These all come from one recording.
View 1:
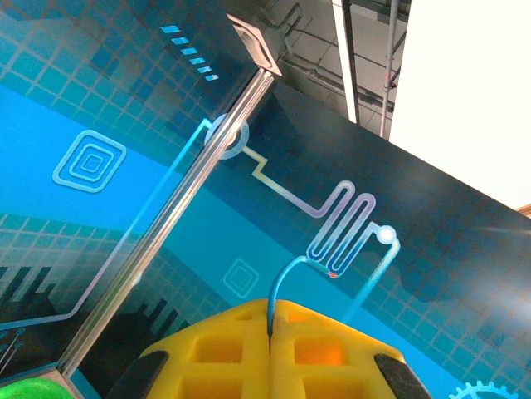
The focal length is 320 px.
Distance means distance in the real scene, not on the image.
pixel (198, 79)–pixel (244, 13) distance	3.206 m
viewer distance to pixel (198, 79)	0.696 m
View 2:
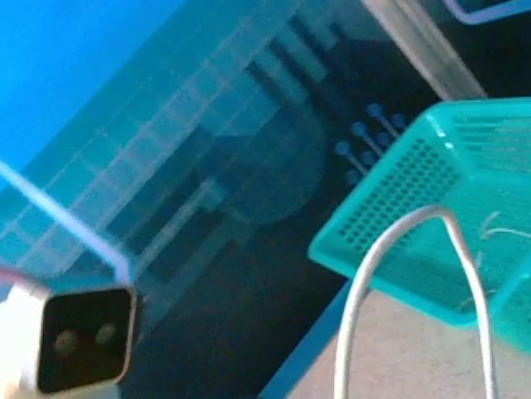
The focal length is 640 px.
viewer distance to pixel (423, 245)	0.791 m
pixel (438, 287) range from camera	0.711 m
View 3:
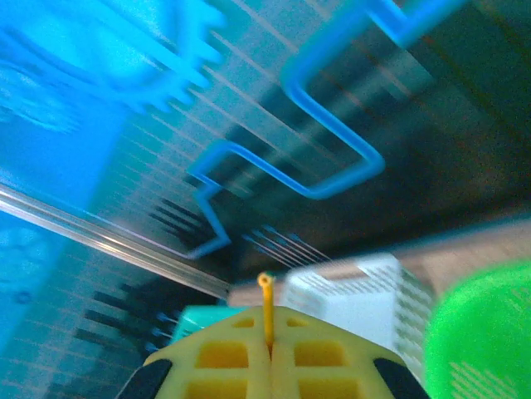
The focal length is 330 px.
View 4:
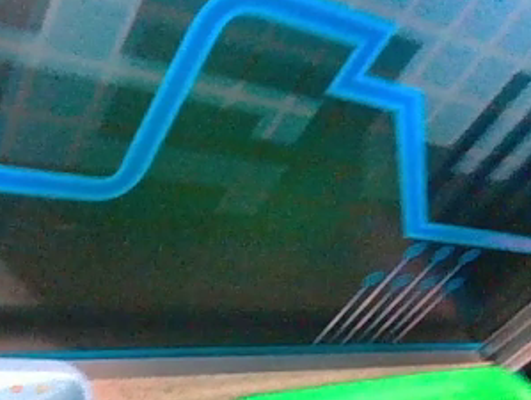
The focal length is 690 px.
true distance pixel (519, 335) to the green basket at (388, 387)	0.353 m
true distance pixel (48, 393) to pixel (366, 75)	0.261 m
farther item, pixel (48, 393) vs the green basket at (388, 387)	the green basket at (388, 387)
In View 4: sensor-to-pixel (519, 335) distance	0.784 m
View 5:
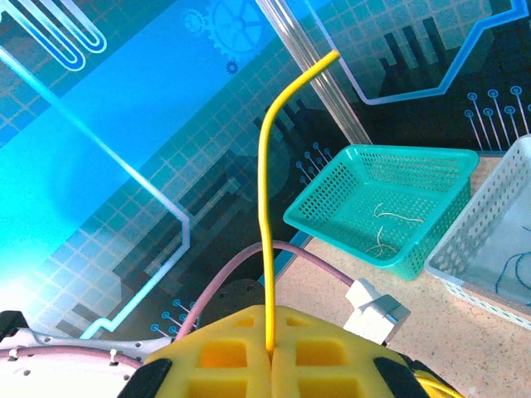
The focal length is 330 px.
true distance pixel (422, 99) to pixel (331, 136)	0.262 m
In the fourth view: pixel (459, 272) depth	0.657 m
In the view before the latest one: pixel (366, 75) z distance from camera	0.422 m
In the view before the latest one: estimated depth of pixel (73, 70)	0.339 m
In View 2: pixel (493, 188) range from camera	0.767 m
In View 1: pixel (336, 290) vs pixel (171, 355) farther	pixel (336, 290)
